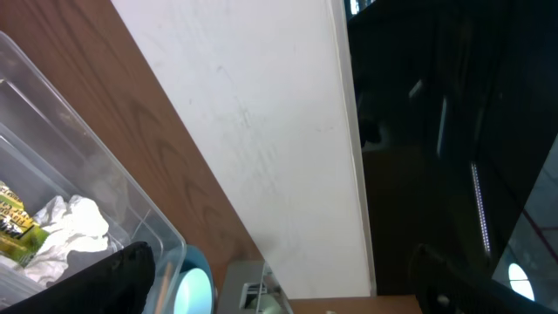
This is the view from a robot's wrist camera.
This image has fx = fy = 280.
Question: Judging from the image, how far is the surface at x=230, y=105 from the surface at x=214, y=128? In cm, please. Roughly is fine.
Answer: That's roughly 8 cm.

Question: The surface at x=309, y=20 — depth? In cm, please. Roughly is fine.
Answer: I'd estimate 50 cm.

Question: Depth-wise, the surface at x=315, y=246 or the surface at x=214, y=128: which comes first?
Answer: The surface at x=214, y=128, I think.

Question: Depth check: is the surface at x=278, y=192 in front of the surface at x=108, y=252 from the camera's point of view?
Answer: no

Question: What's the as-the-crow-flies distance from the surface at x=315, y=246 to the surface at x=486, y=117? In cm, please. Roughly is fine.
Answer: Straight line: 62 cm.

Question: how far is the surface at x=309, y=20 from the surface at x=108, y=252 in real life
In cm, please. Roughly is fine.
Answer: Best guess: 48 cm.

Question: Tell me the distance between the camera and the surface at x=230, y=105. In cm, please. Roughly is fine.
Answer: Estimated at 61 cm.

